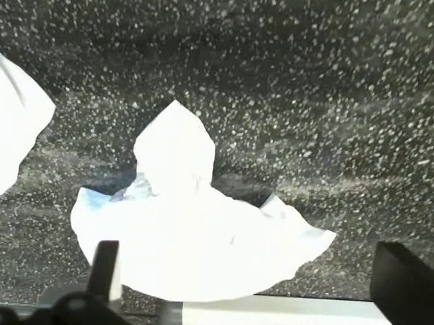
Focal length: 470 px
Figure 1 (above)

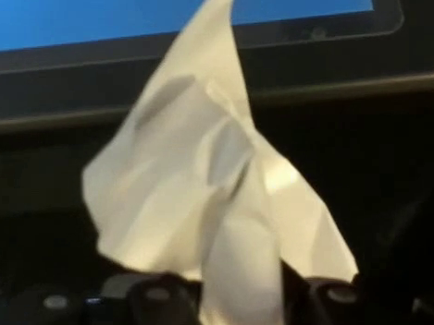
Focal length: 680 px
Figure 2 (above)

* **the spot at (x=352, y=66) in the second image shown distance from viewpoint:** 0.185 m.
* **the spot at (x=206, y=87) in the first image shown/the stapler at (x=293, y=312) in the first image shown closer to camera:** The spot at (x=206, y=87) in the first image shown.
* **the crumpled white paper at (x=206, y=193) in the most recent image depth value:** 0.149 m.
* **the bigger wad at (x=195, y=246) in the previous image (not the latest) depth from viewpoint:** 0.319 m.
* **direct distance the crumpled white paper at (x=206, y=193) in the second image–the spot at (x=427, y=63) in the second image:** 0.072 m.
